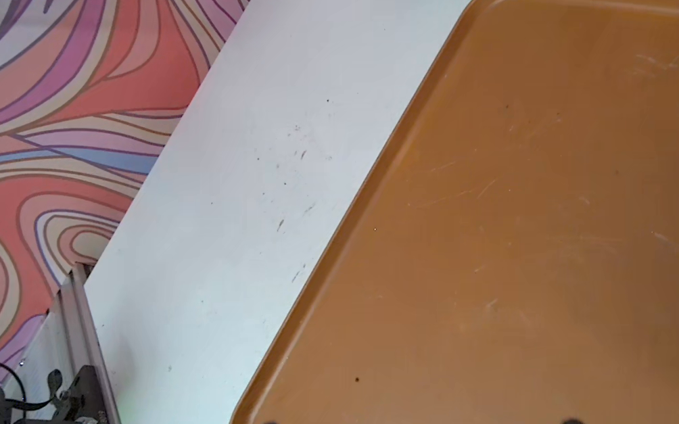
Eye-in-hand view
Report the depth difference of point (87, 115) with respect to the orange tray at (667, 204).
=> Approximately 0.472m.
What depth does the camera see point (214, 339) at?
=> Approximately 0.421m.
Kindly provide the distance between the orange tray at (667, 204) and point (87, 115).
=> Approximately 0.685m.
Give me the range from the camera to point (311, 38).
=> Approximately 0.492m.
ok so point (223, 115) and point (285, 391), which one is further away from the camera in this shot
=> Point (223, 115).
